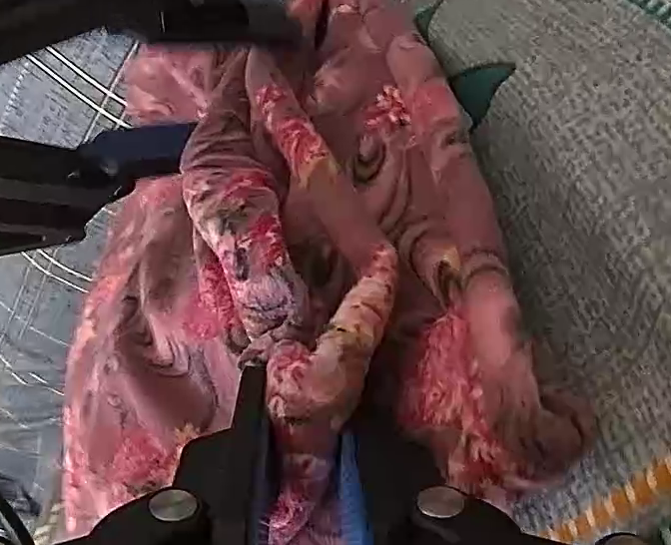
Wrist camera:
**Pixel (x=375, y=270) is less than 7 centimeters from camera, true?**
No

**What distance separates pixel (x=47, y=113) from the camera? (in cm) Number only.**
38.1

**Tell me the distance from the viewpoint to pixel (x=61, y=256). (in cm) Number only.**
44.7

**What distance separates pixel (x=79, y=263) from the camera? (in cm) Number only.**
44.7

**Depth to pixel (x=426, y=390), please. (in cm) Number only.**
11.0

